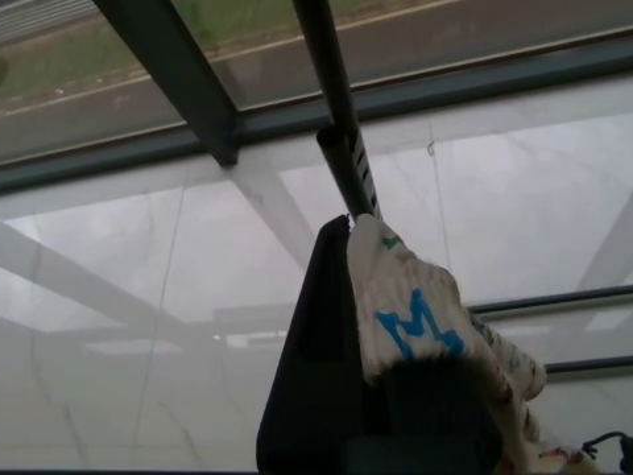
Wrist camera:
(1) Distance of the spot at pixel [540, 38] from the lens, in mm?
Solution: 1132 mm
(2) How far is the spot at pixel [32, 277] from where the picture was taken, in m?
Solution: 1.365 m
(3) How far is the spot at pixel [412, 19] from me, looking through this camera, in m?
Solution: 1.090 m
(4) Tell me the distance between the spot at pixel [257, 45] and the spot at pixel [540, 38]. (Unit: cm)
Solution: 75.3 cm
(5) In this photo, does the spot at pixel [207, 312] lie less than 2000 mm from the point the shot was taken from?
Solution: Yes
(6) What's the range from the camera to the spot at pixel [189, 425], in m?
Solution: 1.040 m
